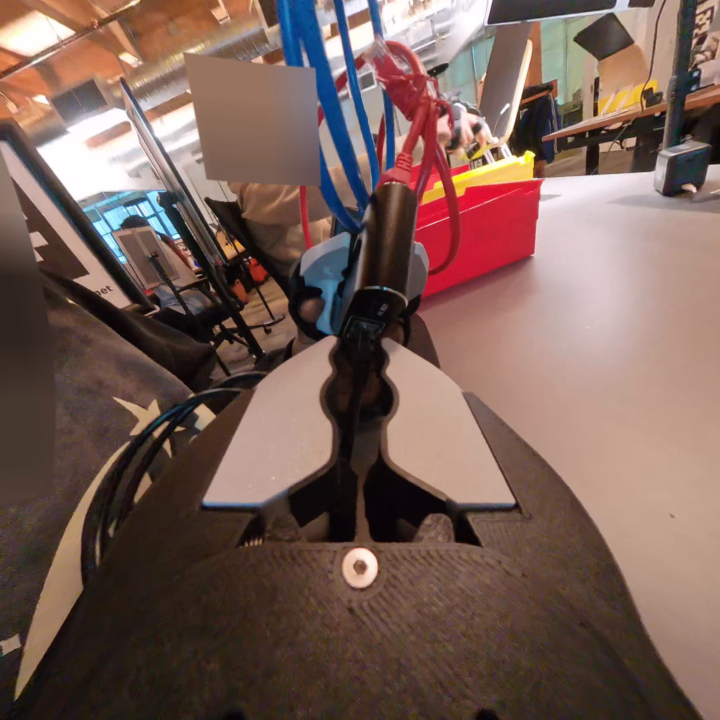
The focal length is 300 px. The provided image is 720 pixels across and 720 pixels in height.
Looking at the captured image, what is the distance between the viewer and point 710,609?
119 mm

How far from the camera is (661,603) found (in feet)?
0.41

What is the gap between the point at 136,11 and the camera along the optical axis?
3320 mm

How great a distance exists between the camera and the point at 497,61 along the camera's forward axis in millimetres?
978

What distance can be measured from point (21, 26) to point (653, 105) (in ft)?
17.57

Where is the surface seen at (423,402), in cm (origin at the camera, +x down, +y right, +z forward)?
(1.3, 1.9, 9.0)

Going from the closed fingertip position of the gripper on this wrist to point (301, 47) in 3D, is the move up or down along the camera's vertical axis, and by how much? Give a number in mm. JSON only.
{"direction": "up", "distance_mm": 96}

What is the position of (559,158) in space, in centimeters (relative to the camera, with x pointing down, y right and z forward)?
(-293.0, 289.7, 439.1)

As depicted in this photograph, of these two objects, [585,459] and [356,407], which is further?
[585,459]

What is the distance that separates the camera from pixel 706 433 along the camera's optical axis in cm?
17.3

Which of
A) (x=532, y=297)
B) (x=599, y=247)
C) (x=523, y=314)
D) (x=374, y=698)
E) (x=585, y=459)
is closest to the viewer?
(x=374, y=698)

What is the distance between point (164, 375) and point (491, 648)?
302 millimetres

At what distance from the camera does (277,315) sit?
3.32 m

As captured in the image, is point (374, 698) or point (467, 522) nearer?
point (374, 698)

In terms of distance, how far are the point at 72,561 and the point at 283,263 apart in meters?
0.96

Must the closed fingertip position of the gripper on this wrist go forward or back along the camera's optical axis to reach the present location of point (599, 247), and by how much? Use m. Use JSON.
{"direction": "forward", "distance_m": 0.275}

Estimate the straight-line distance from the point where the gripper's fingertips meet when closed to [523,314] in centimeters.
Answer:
27.3

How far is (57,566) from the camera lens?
0.494 ft

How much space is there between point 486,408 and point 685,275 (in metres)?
0.37

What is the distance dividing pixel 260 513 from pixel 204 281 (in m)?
2.65

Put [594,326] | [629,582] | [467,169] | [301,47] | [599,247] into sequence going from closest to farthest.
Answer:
[301,47] < [629,582] < [594,326] < [599,247] < [467,169]

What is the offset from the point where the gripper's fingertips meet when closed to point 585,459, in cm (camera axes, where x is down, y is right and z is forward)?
(6.9, 13.7, 3.9)

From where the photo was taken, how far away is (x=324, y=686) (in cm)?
3.9

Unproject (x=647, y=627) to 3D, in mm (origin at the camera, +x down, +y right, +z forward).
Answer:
(107, 115, 120)

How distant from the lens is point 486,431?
81 mm

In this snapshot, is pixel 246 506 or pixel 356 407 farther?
pixel 356 407
